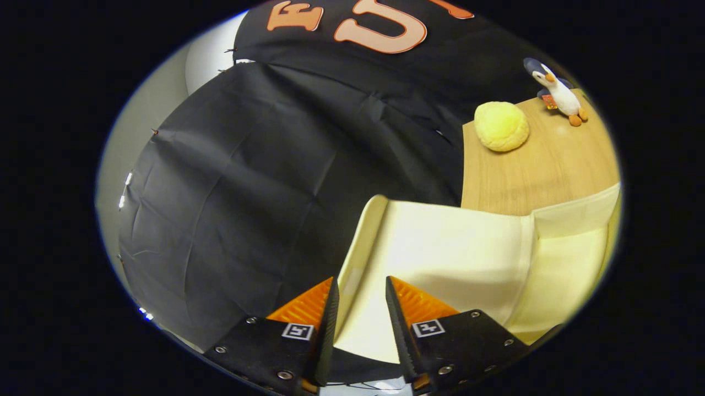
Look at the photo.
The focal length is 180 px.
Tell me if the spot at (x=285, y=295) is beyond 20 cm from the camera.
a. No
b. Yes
b
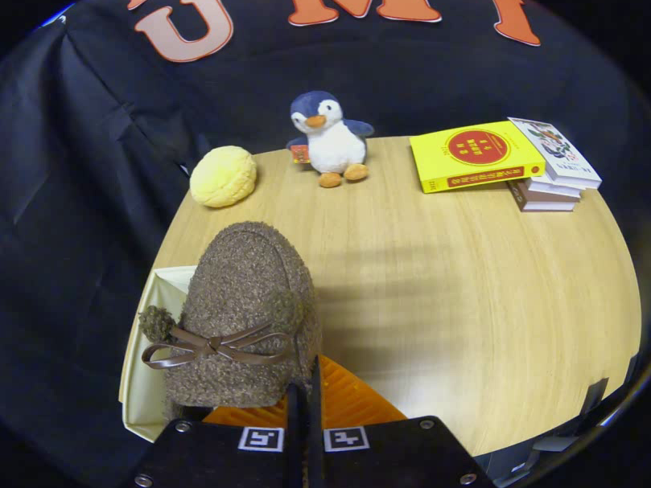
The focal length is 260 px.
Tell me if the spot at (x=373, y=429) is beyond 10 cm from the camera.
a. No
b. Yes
a
